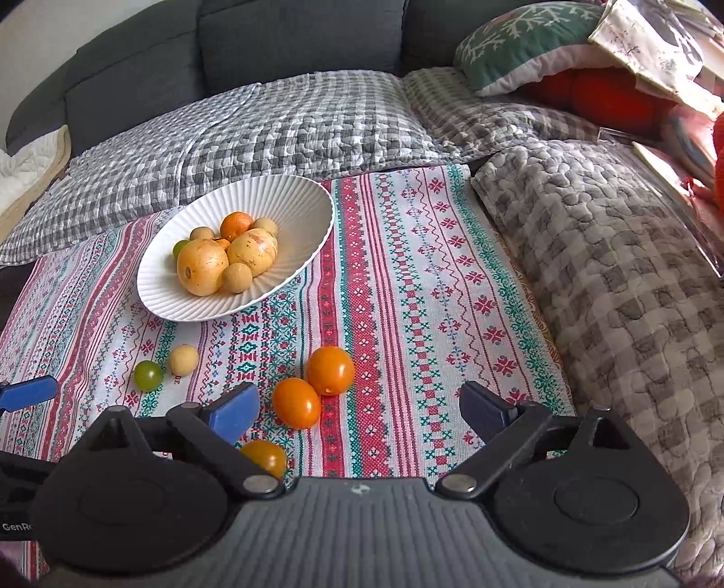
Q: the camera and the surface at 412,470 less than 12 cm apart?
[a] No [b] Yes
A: a
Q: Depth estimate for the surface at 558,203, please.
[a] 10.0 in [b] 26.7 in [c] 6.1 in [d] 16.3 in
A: a
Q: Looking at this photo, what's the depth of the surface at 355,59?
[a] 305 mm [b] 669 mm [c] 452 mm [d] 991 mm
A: b
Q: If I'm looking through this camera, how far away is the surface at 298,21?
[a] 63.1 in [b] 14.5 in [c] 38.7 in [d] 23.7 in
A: d
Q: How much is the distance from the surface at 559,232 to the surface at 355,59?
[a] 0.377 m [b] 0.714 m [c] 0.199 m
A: b
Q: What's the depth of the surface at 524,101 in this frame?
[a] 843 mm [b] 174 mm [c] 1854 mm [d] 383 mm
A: d
